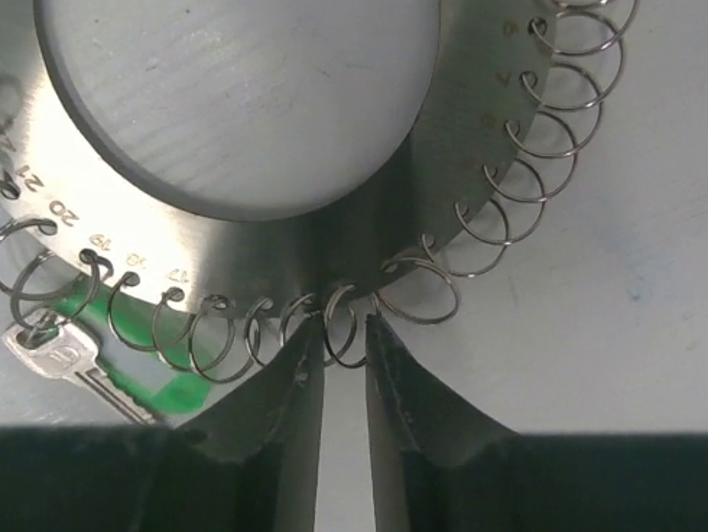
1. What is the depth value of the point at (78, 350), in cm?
15.3 centimetres
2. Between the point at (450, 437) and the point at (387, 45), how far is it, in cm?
9.2 centimetres
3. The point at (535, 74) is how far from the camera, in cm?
13.4 centimetres
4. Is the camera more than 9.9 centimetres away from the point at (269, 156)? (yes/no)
yes
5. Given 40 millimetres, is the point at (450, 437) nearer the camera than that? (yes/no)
no
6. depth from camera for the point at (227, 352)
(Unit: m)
0.152 metres
